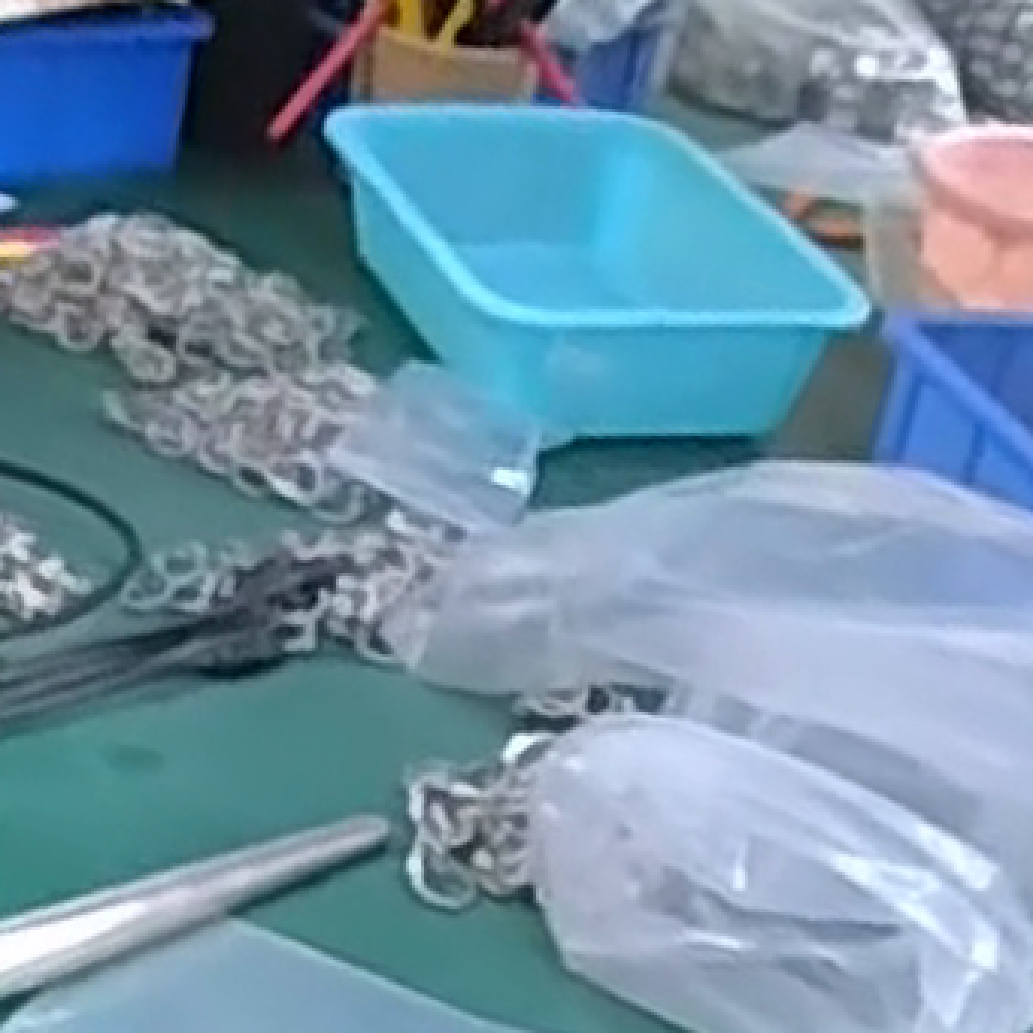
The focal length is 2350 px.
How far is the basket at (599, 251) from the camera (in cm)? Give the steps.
Opposite edges: (364, 105), (762, 434)
Physical size ≈ 24.8 cm
Size in pixels = √((762 − 364)² + (434 − 105)²) = 516 px
Distance = focal length × physical size ÷ size in pixels = 2350 × 24.8 ÷ 516 = 112.9 cm
